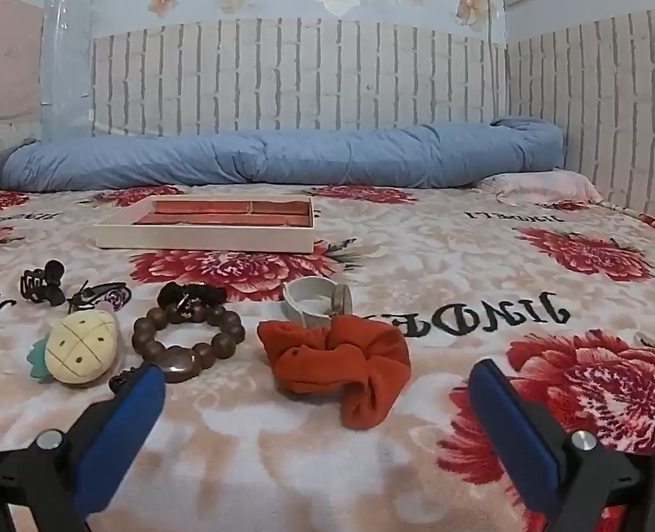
distance from camera to the surface at (x=262, y=80)? Give it in cm.
Depth: 131.6 centimeters.
How much distance separates the camera from the surface at (x=596, y=137)? Give it in cm.
91.6 centimeters.
How far is the surface at (x=79, y=144) from me, looking through this camera? Give it in cm.
That's 98.1 centimeters.
Could you check which is nearer to the camera, the surface at (x=475, y=490) or the surface at (x=370, y=441)?
Looks like the surface at (x=475, y=490).
Between the surface at (x=560, y=282) and the surface at (x=481, y=193), which is nearer the lens?
The closer one is the surface at (x=560, y=282).
